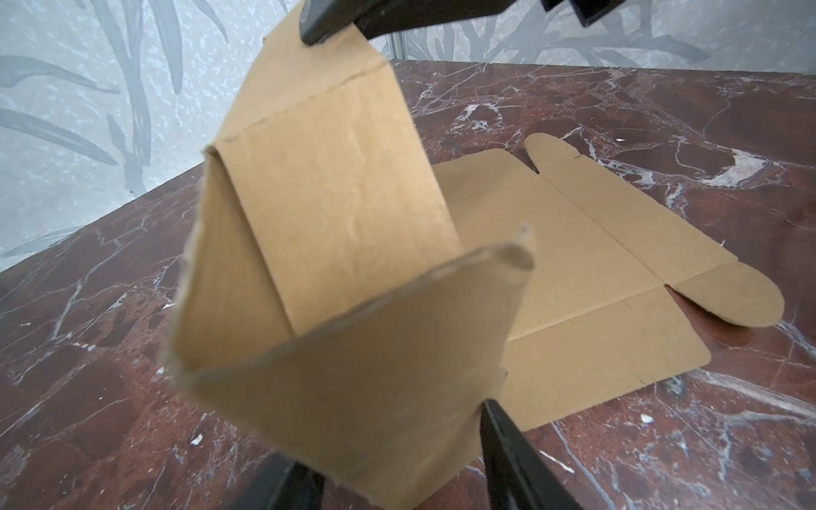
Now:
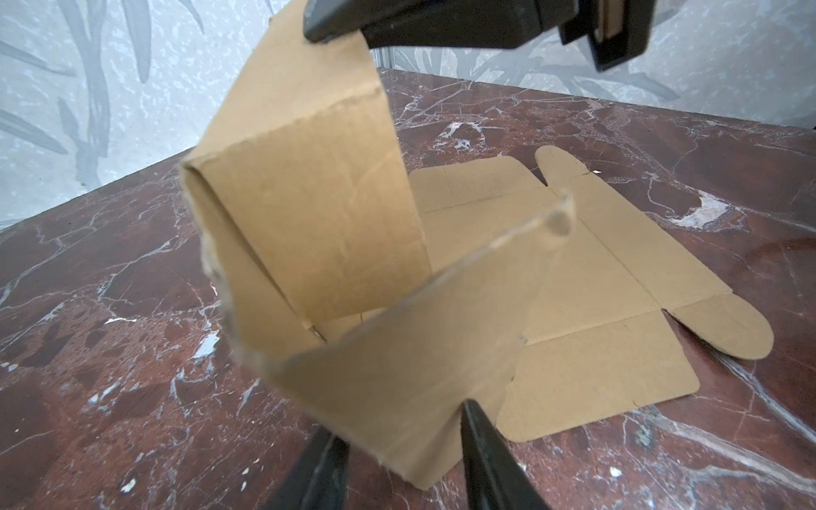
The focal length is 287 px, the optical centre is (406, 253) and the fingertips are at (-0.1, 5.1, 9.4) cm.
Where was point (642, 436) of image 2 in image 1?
[673, 386]
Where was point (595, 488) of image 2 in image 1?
[626, 433]
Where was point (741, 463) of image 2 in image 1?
[779, 407]
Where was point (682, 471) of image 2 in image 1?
[716, 416]
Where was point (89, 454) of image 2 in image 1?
[162, 415]
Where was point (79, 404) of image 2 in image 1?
[149, 375]
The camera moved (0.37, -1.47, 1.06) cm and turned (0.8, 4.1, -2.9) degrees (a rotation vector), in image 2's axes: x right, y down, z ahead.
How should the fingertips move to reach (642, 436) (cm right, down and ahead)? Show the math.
Match in image 1: (673, 386)
Lens distortion: small
With the camera's turn undone = (673, 386) rotated by (-0.8, -4.1, 2.9) degrees = (632, 395)
Parallax in y = 395 − 436 = -41 px
Pixels from centre = 395 − 253 = 142 px
Depth = (focal length × move down − pixels from centre × move ahead) / parallax = (287 × (-1.47) − 142 × 1.06) / (-41) = (-421.89 − 150.52) / (-41) = -572.41 / (-41) = 14.0 cm
Right of the camera ≈ 11.5 cm
Down from the camera ≈ 8.4 cm
Offset = (right, down, depth) − fingertips = (11.5, 8.4, 14.0) − (-0.1, 5.1, 9.4) = (11.6, 3.3, 4.6) cm
Between the fingers? no
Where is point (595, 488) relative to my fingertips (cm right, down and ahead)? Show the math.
Match in image 1: (626, 433)
Lens distortion: small
With the camera's turn undone = (626, 433) rotated by (-0.8, -4.1, 2.9) degrees = (588, 440)
Parallax in y = 440 − 488 = -48 px
Pixels from centre = 440 − 253 = 187 px
Depth = (focal length × move down − pixels from centre × move ahead) / parallax = (287 × (-1.47) − 187 × 1.06) / (-48) = (-421.89 − 198.22) / (-48) = -620.11 / (-48) = 12.9 cm
Right of the camera ≈ 8.5 cm
Down from the camera ≈ 9.9 cm
Offset = (right, down, depth) − fingertips = (8.5, 9.9, 12.9) − (-0.1, 5.1, 9.4) = (8.6, 4.8, 3.5) cm
Between the fingers? no
